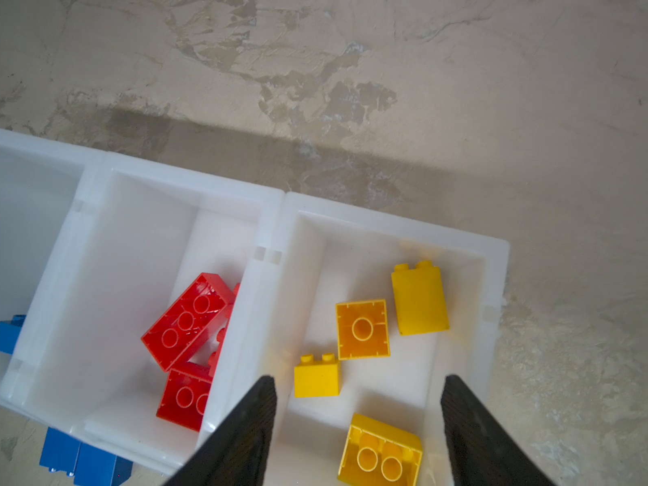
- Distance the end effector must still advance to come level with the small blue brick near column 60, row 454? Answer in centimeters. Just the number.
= 5.8
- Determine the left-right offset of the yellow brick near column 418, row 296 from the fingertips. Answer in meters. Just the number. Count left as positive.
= -0.041
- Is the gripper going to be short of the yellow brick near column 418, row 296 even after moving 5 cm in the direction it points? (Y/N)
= Y
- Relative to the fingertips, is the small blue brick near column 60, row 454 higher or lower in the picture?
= lower
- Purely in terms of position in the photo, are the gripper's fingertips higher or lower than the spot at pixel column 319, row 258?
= lower
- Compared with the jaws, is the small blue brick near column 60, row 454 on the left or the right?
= left
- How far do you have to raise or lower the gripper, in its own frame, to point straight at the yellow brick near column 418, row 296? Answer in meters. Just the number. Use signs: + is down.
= 0.024
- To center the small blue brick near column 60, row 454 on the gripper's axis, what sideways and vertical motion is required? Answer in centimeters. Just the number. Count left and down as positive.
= (22.8, 14.5)
